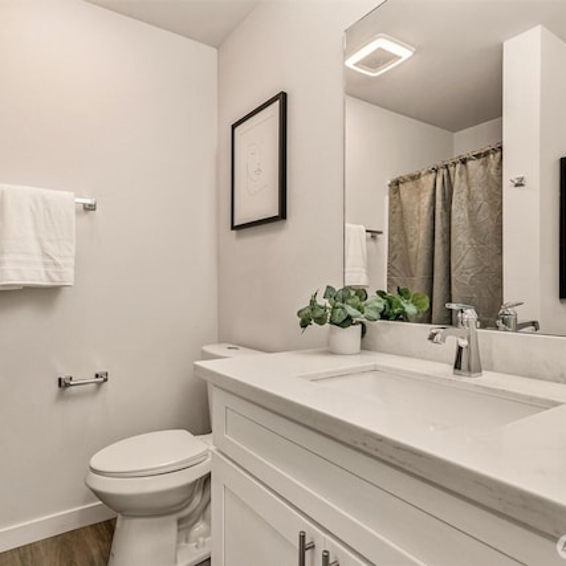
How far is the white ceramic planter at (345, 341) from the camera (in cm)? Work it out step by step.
Edges: (328, 339), (362, 339)
Actual size ≈ 10.2 cm
Size in the image = 362 − 328 = 34 px
Focal length ≈ 420 px
Depth = focal length × actual size ÷ size in the image = 420 × 10.2 ÷ 34 = 126.0 cm
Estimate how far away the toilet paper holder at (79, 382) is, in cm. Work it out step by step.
Edges: (57, 383), (108, 376)
Actual size ≈ 21.1 cm
Size in the image = √((108 − 57)² + (383 − 376)²) = 51 px
Depth = focal length × actual size ÷ size in the image = 420 × 21.1 ÷ 51 = 173.8 cm
